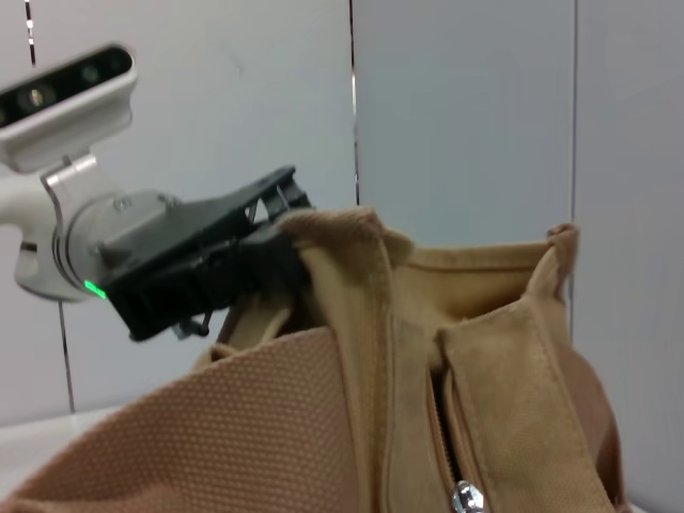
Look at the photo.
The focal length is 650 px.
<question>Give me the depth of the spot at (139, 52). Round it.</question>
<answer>approximately 78 centimetres</answer>
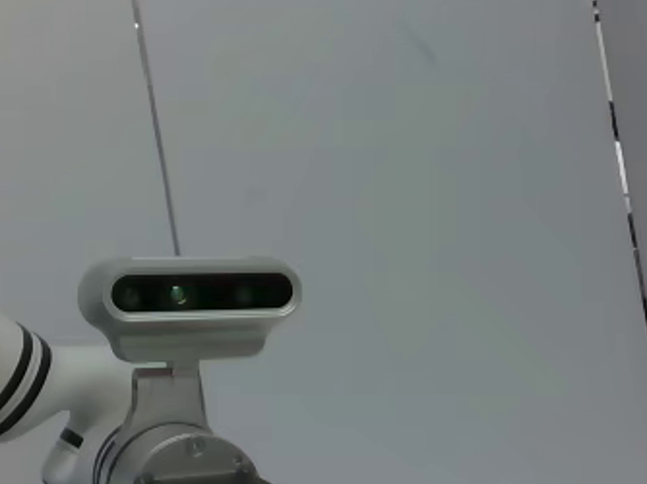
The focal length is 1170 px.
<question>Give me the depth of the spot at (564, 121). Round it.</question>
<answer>approximately 103 centimetres</answer>
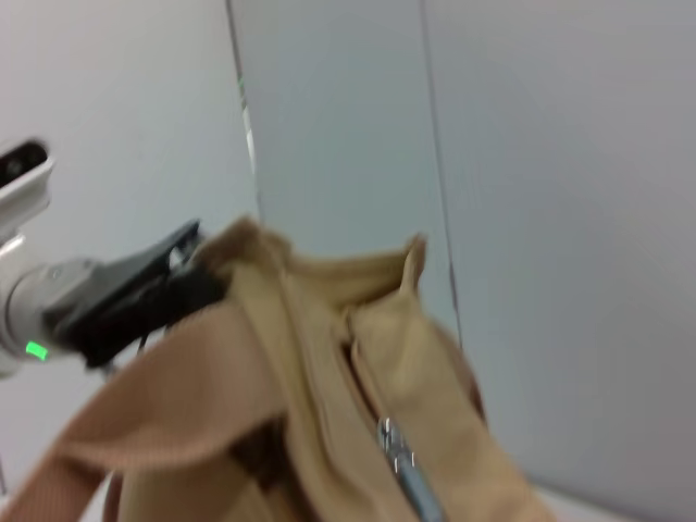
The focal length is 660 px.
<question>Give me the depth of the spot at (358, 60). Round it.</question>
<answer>approximately 79 centimetres</answer>
